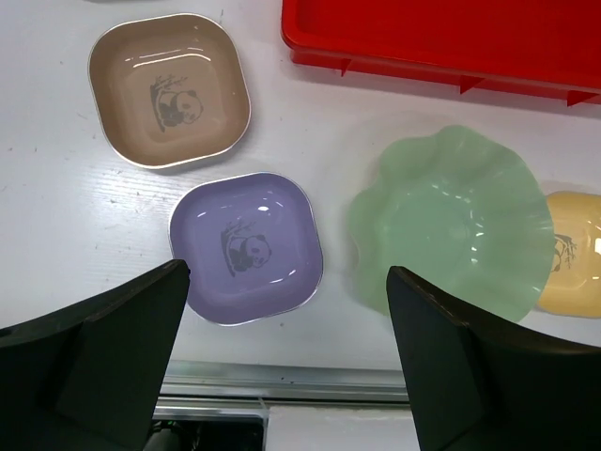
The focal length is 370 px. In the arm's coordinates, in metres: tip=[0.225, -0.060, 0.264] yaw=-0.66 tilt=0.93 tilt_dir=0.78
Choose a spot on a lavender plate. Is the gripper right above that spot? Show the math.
Lavender plate: at (246, 249)
Going straight down, the gripper lands at: (255, 252)
Error right in the picture: about -0.010 m
Error up in the picture: about 0.003 m
Picture right, in the arm's axes = (cos(yaw), sin(yaw)) = (cos(-0.66), sin(-0.66)) = (0.790, -0.613)
Picture up, in the arm's axes = (-sin(yaw), cos(yaw)) = (0.613, 0.790)
Move = error right * picture right + error up * picture up = -0.010 * (0.790, -0.613) + 0.003 * (0.613, 0.790) = (-0.006, 0.009) m
Target = tip + move = (0.225, -0.060) + (-0.006, 0.009) = (0.219, -0.051) m
Distance to move = sqrt((-0.006)^2 + 0.009^2) = 0.011 m
Lined up (within 0.02 m)? 0.011 < 0.02, so yes
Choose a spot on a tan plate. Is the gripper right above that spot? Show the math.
Tan plate: at (169, 89)
Going straight down, the gripper lands at: (255, 252)
Error right in the picture: about -0.092 m
Error up in the picture: about 0.171 m
Picture right, in the arm's axes = (cos(yaw), sin(yaw)) = (cos(-0.66), sin(-0.66)) = (0.790, -0.613)
Picture up, in the arm's axes = (-sin(yaw), cos(yaw)) = (0.613, 0.790)
Move = error right * picture right + error up * picture up = -0.092 * (0.790, -0.613) + 0.171 * (0.613, 0.790) = (0.032, 0.191) m
Target = tip + move = (0.225, -0.060) + (0.032, 0.191) = (0.257, 0.131) m
Distance to move = sqrt(0.032^2 + 0.191^2) = 0.194 m
Lined up (within 0.02 m)? 0.194 >= 0.02, so no
